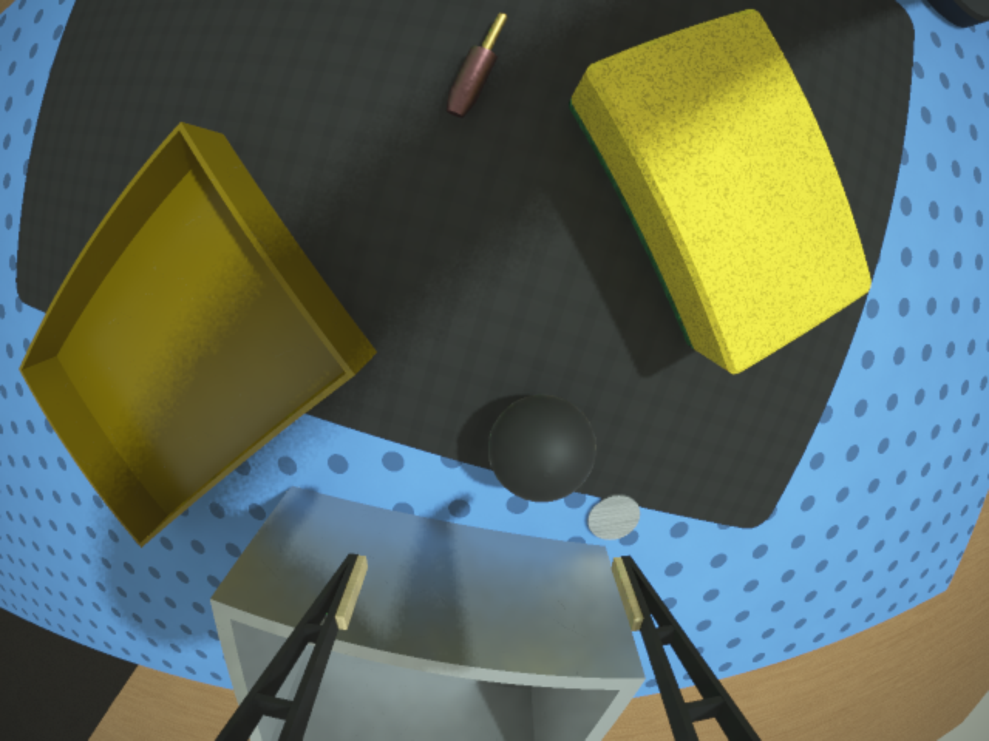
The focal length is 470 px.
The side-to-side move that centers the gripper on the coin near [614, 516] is 0.056 meters to the right.
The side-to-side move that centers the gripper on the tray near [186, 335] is 0.135 meters to the left.
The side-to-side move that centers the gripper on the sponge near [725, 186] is 0.072 meters to the right.
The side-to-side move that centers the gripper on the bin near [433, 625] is 0.019 meters to the left.
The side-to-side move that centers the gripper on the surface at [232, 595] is 0.087 meters to the left.
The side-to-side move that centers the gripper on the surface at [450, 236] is 0.015 meters to the left.
